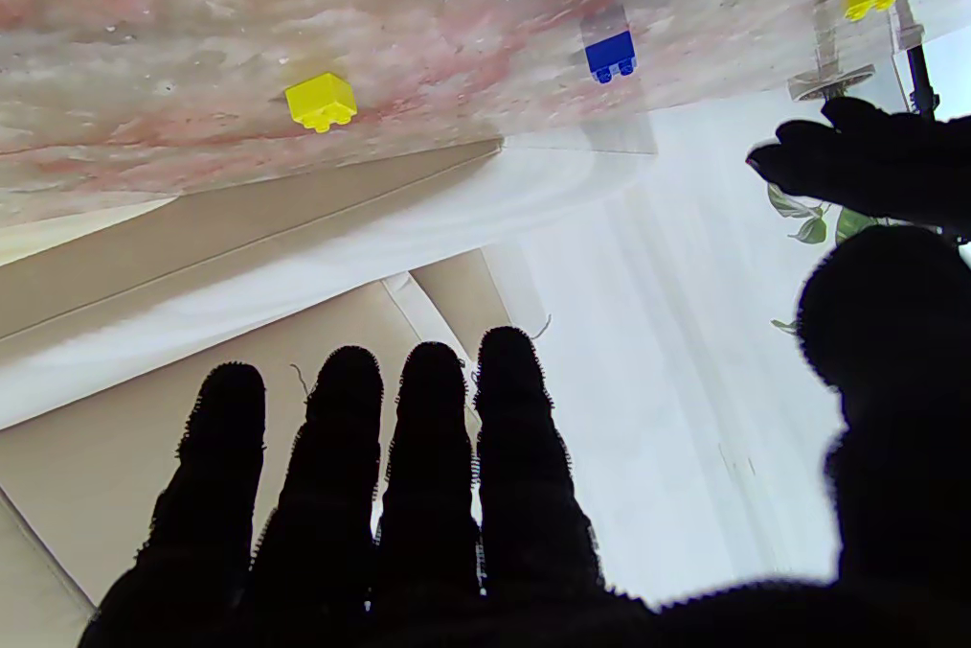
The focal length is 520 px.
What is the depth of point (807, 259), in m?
0.782
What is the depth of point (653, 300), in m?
0.683
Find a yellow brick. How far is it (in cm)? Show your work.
Position in the image: (321, 98)
Opposite edges: (292, 116), (352, 91)
Size in pixels = √((352 - 292)² + (116 - 91)²) = 65 px
Real size ≈ 4.1 cm
Depth = focal length · real size / size in pixels = 520 · 4.1 / 65 = 32.8 cm
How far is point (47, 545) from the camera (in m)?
0.427
